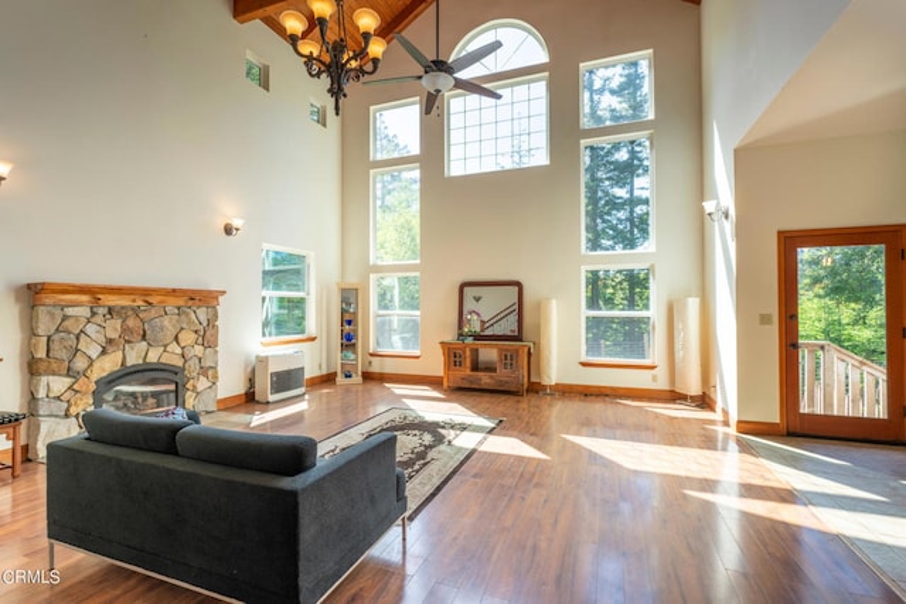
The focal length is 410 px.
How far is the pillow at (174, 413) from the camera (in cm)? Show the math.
Edge pixels: (155, 414), (188, 416)
Physical size ~ 20.4 cm
Size in the image = sqrt((188 - 155)**2 + (416 - 414)**2) = 33 px
Depth = focal length * physical size / size in the image = 410 * 20.4 / 33 = 253.5 cm
